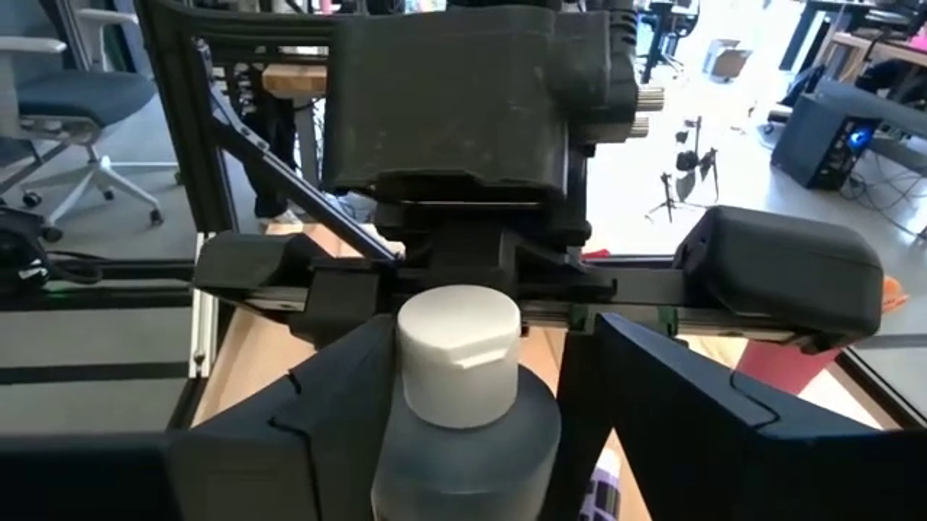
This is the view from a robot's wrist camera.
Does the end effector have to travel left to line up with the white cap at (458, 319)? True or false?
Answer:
True.
